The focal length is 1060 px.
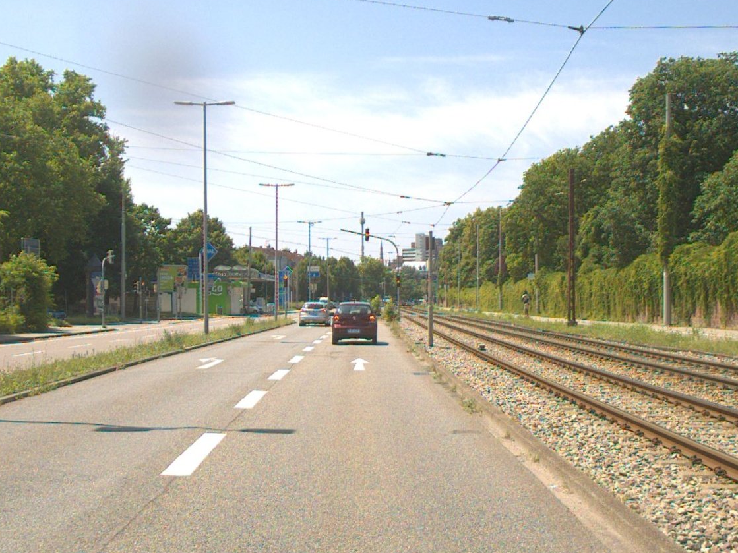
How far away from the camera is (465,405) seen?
50.3 ft

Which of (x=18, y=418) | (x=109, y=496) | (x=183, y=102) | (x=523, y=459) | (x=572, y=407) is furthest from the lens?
(x=183, y=102)

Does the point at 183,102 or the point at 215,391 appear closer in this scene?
the point at 215,391

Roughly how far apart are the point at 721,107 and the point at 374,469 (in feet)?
182

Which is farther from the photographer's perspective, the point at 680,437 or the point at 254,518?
the point at 680,437

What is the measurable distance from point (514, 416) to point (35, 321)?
158 feet

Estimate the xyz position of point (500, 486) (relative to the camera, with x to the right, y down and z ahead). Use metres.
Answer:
(1.05, 1.60, 8.46)

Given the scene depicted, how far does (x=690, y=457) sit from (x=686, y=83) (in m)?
52.0

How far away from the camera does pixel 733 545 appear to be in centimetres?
629

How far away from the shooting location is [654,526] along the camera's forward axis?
21.7 ft

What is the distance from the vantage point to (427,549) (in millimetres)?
6444

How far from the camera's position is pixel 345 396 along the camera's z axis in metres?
16.7

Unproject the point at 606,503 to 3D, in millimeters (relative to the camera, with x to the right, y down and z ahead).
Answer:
(1702, 1551, 7611)

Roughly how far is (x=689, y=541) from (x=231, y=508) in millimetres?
3214

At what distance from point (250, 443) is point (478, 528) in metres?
4.57

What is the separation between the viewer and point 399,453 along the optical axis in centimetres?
1031

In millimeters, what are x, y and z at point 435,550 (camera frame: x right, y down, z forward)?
(402, 1570, 6379)

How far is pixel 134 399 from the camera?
51.7ft

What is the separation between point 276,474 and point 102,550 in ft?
9.33

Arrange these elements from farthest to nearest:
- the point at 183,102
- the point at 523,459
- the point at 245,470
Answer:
the point at 183,102
the point at 523,459
the point at 245,470

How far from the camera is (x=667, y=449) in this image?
33.5 ft

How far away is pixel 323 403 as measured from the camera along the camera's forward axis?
617 inches
